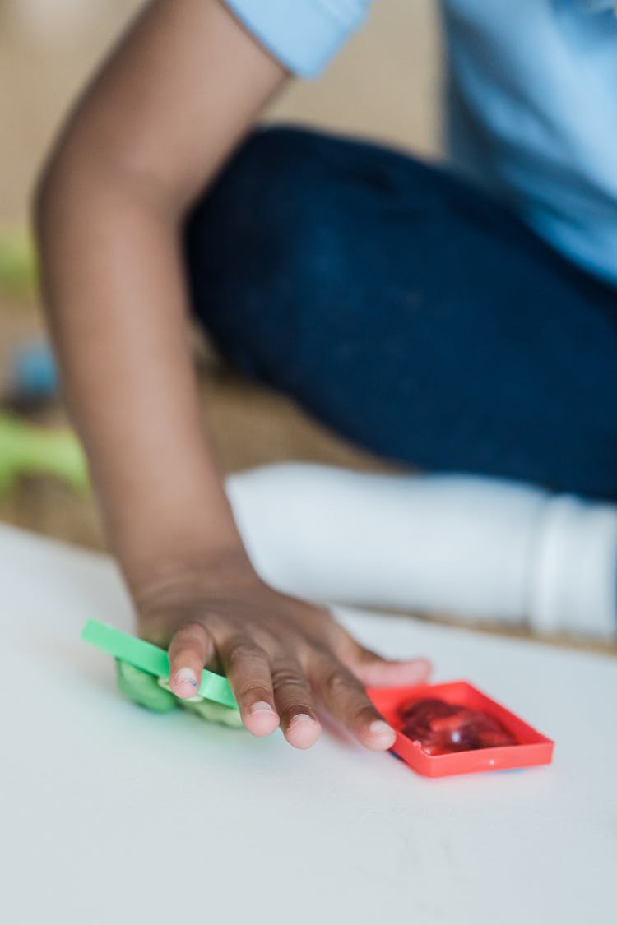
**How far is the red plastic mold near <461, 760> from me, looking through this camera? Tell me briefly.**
Looking through the camera, the red plastic mold near <461, 760> is about 0.63 m away.

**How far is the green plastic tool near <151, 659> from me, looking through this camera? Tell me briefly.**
Looking through the camera, the green plastic tool near <151, 659> is about 0.63 m away.

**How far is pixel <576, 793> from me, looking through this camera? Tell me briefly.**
Looking through the camera, pixel <576, 793> is about 0.63 m away.

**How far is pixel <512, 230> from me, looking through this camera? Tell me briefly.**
Looking through the camera, pixel <512, 230> is about 0.93 m away.

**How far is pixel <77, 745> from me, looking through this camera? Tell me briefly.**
Looking through the camera, pixel <77, 745> is about 0.63 m away.

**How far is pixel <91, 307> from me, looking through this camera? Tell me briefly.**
Looking through the camera, pixel <91, 307> is about 0.78 m away.

